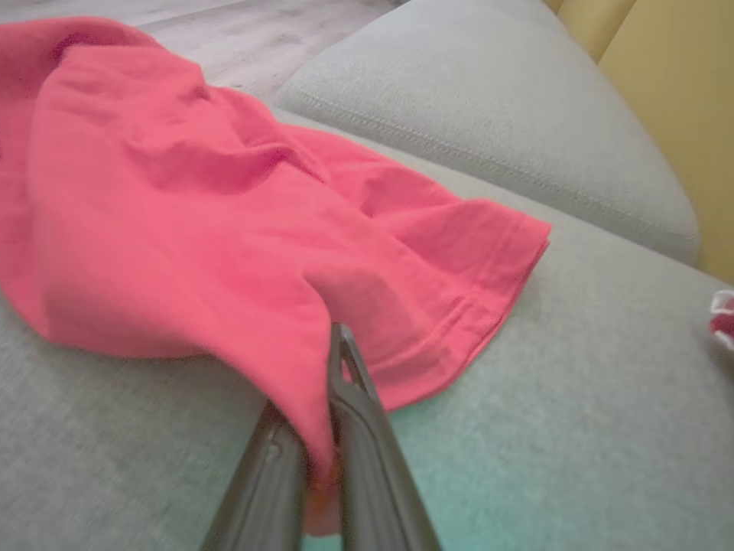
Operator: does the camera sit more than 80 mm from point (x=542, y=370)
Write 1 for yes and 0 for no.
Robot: 1
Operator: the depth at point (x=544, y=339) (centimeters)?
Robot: 17.6 cm from the camera.
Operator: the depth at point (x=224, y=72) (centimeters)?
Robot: Roughly 129.6 cm.
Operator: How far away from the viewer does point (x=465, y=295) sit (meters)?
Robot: 0.171 m or so.
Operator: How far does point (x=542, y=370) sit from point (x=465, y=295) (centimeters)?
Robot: It's about 4.4 cm.
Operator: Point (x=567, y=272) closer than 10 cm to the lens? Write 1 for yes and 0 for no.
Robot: 0
